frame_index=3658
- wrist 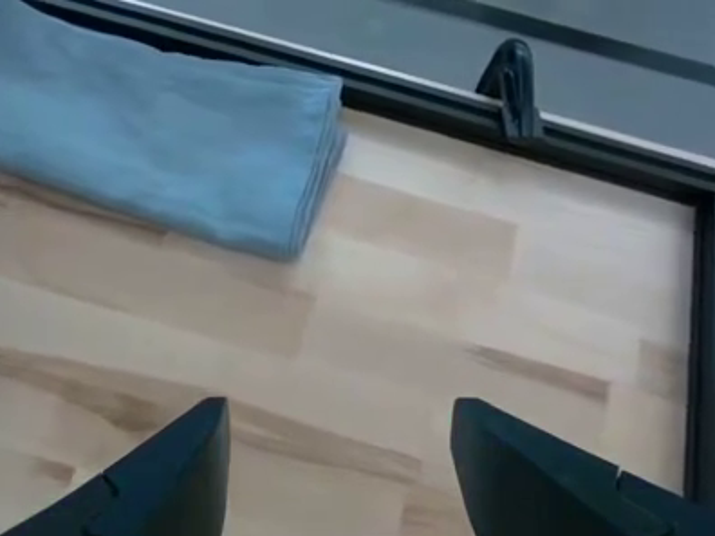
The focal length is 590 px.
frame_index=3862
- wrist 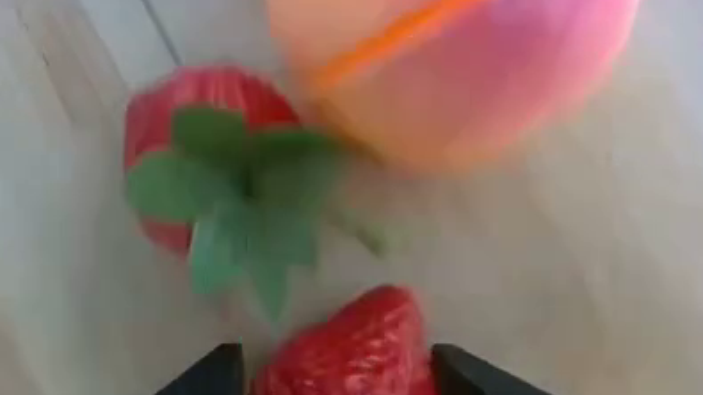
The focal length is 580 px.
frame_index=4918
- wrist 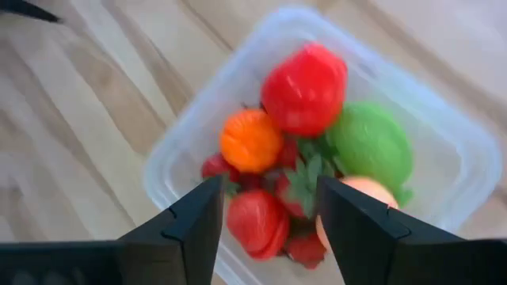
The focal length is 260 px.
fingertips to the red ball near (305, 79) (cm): 8.2
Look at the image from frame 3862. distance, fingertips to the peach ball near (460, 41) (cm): 6.1
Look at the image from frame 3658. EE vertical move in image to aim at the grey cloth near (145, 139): up
